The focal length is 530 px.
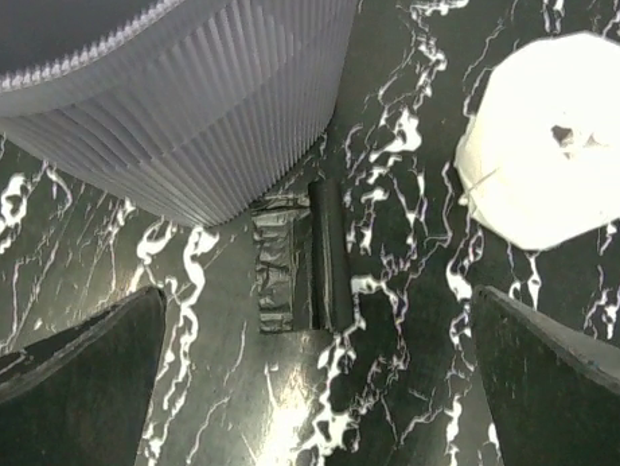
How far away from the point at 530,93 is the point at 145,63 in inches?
11.13

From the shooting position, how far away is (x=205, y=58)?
0.672ft

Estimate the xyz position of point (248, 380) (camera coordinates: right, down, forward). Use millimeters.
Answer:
(-50, 119, 428)

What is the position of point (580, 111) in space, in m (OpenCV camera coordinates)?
(0.190, -0.085, 0.362)

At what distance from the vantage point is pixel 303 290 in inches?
17.33

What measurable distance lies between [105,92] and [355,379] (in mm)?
315

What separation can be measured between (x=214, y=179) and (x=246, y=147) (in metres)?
0.03

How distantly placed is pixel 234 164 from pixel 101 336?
238 mm

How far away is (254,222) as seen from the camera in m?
0.45

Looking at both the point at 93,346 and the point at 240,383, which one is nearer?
the point at 93,346

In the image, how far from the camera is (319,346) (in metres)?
0.43

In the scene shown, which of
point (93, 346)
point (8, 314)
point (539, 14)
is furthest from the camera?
point (539, 14)

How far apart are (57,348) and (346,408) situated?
353 mm

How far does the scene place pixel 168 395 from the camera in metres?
0.43

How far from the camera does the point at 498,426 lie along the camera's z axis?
0.403ft

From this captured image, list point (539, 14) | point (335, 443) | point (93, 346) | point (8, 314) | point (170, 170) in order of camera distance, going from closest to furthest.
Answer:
point (93, 346)
point (170, 170)
point (335, 443)
point (8, 314)
point (539, 14)

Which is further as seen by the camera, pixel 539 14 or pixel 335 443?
pixel 539 14

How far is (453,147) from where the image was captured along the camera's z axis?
0.46 meters

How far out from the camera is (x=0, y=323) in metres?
0.44

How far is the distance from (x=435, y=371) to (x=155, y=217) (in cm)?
26.8

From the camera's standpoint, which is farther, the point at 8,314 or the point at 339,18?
the point at 8,314

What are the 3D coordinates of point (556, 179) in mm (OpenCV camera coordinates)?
(171, -37, 361)

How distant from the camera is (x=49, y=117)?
183mm
